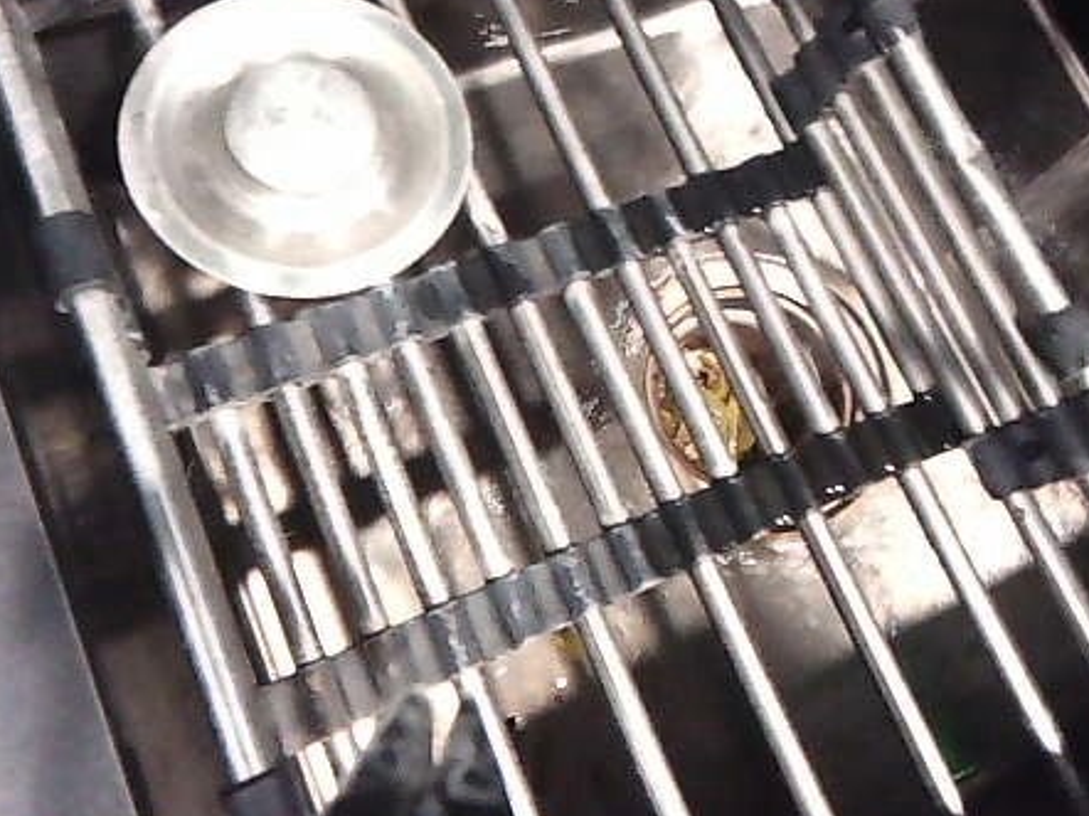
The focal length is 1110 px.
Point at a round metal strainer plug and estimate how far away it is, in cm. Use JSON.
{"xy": [294, 139], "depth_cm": 27.8}
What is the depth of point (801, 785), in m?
0.269
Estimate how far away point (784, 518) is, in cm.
28.8
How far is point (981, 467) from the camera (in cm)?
28.7
